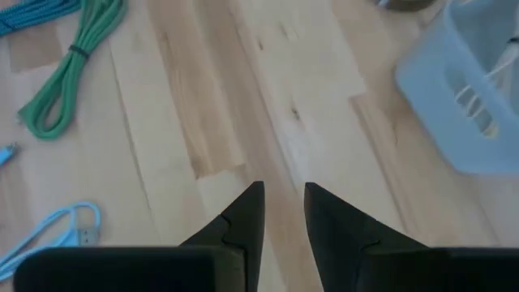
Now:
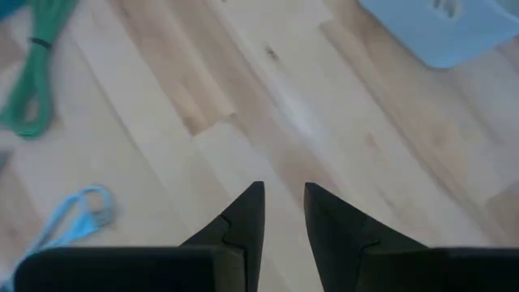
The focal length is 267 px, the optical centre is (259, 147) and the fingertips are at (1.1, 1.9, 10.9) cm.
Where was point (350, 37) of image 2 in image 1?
[379, 117]
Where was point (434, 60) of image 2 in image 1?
[460, 164]
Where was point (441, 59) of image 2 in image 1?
[467, 164]
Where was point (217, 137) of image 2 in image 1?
[219, 184]
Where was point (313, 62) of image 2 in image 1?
[335, 132]
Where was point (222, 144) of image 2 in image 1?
[222, 193]
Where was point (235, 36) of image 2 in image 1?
[265, 89]
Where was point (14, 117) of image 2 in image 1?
[34, 115]
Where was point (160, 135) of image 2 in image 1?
[165, 170]
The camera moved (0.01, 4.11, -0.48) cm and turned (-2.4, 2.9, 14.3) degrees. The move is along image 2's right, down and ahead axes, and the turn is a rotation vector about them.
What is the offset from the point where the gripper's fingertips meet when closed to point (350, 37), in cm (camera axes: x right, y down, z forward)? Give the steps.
Same point in image 1: (379, 117)
Lens distortion: small
With the camera's turn undone = (379, 117) rotated by (2.4, -2.9, -14.3) degrees = (352, 80)
Disparity in y = 80 - 37 = 43 px
Pixels from centre = 80 - 147 = -67 px
Depth = (focal length * move down - pixels from centre * move ahead) / disparity = (267 * 4.11 - (-67) * (-0.48)) / 43 = (1097.37 - 32.16) / 43 = 1065.21 / 43 = 24.8 cm
Right of the camera = (x - centre x) * depth / focal length = (350 - 259) * 24.8 / 267 = 8.5 cm
Down from the camera = (y - centre y) * depth / focal length = (37 - 147) * 24.8 / 267 = -10.2 cm
From the fingertips = (right, down, depth) - fingertips = (8.5, -10.2, 24.8) - (1.1, 1.9, 10.9) = (7.4, -12.1, 13.9) cm
Between the fingers? no
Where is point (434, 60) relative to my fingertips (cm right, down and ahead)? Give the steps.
Same point in image 1: (460, 164)
Lens distortion: small
With the camera's turn undone = (460, 164) rotated by (2.4, -2.9, -14.3) degrees = (437, 106)
Disparity in y = 106 - 60 = 46 px
Pixels from centre = 106 - 147 = -41 px
Depth = (focal length * move down - pixels from centre * move ahead) / disparity = (267 * 4.11 - (-41) * (-0.48)) / 46 = (1097.37 - 19.68) / 46 = 1077.69 / 46 = 23.4 cm
Right of the camera ~ 15.5 cm
Down from the camera ~ -7.7 cm
From the fingertips = (right, down, depth) - fingertips = (15.5, -7.7, 23.4) - (1.1, 1.9, 10.9) = (14.4, -9.6, 12.5) cm
Between the fingers? no
